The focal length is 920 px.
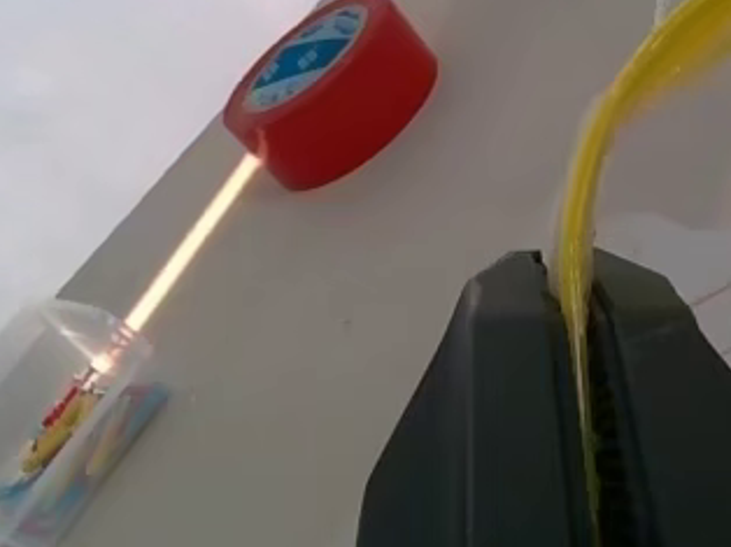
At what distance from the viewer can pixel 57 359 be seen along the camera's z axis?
46.9cm

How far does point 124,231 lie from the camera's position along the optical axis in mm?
608

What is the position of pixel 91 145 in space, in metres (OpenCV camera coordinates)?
(-0.231, -0.110, 0.802)

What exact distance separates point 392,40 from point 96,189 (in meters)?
0.438

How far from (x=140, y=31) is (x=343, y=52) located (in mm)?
416

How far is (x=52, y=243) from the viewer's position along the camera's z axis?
80.0cm

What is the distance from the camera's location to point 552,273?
86mm

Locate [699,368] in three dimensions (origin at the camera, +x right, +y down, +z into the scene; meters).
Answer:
(0.026, 0.007, 0.069)

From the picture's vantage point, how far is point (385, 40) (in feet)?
1.455

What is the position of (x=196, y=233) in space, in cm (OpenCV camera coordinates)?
(-9.4, -2.3, 53.0)

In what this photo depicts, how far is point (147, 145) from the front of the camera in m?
0.824

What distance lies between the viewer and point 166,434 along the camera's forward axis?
0.398 meters

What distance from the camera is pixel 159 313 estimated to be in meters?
0.484

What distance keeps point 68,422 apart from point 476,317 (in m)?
0.397

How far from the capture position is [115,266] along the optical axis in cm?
57.4

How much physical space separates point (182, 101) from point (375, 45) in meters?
0.429

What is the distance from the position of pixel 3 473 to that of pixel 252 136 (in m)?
0.195
